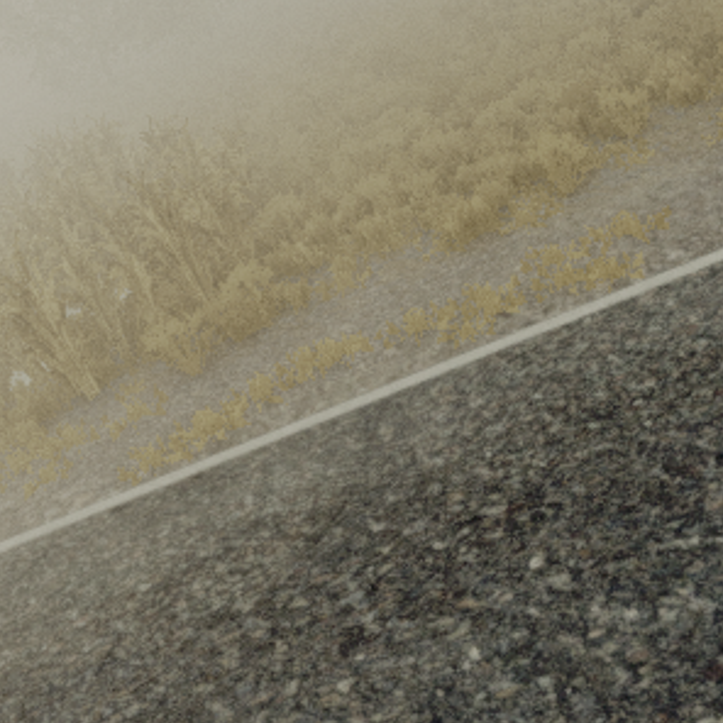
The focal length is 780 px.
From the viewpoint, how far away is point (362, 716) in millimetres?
3930

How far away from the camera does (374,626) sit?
14.2 ft

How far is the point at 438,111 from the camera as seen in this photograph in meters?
11.9

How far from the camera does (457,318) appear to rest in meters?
6.98

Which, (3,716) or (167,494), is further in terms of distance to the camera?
(167,494)

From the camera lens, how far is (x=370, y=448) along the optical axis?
5.63 meters

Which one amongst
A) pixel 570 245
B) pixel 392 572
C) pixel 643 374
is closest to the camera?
pixel 392 572

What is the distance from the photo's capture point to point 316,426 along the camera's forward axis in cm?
615

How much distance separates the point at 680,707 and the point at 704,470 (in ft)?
4.28

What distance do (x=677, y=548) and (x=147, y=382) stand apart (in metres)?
5.65

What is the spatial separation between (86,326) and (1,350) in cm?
232

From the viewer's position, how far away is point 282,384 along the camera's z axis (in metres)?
7.07

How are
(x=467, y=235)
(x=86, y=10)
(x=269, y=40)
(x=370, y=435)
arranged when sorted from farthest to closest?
(x=86, y=10), (x=269, y=40), (x=467, y=235), (x=370, y=435)

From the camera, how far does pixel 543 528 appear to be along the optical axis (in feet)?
14.7

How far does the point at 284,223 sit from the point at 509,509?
6361 mm

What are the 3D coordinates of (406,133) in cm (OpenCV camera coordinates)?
(62, -332, 1114)

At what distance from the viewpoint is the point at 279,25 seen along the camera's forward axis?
27719mm

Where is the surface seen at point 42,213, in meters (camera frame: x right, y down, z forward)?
(-5.17, -2.38, 11.83)

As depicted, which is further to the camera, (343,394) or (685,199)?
(685,199)

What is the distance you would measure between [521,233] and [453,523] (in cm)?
391

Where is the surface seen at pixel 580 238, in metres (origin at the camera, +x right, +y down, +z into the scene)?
(1.86, -1.12, 7.12)

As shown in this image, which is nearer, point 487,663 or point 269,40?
point 487,663

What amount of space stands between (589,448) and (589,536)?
667 mm
